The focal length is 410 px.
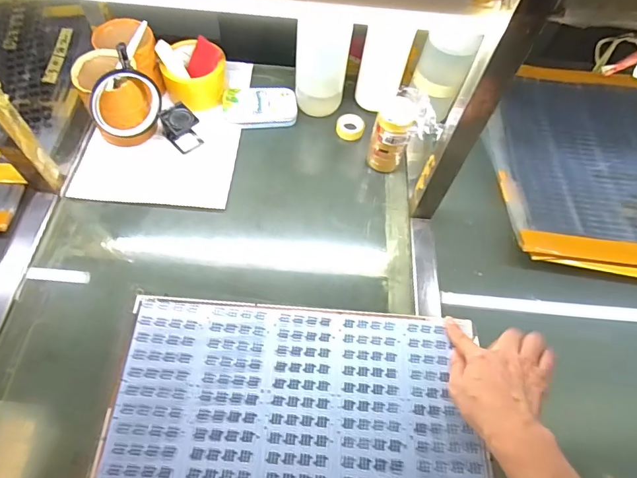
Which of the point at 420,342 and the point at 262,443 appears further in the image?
the point at 420,342

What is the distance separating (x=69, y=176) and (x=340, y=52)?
419 millimetres

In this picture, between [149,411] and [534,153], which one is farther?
[534,153]

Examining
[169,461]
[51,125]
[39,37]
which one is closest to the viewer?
[169,461]

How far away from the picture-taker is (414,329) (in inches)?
19.23

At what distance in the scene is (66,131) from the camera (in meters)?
0.596

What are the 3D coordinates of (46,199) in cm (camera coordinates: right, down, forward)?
(-36.2, -5.2, 53.6)

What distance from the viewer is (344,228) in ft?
1.816

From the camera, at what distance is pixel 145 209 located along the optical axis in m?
0.550

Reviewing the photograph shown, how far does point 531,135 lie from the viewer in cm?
66.6

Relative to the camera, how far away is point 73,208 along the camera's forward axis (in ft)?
1.783

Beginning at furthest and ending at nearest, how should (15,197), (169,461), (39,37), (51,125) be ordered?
1. (39,37)
2. (51,125)
3. (15,197)
4. (169,461)

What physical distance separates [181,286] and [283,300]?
0.424ft

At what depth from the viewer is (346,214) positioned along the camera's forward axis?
22.16 inches

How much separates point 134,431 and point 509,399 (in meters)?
0.364

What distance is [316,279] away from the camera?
51.5 centimetres

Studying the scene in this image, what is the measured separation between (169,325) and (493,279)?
423 millimetres

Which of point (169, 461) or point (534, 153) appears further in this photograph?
point (534, 153)

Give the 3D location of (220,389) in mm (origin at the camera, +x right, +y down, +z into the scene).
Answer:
(-105, 161, 436)

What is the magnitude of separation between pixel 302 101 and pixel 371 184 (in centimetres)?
17.3

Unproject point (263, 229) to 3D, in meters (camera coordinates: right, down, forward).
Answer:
(-0.074, -0.013, 0.542)

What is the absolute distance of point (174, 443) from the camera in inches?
16.15

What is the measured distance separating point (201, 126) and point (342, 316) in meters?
0.354
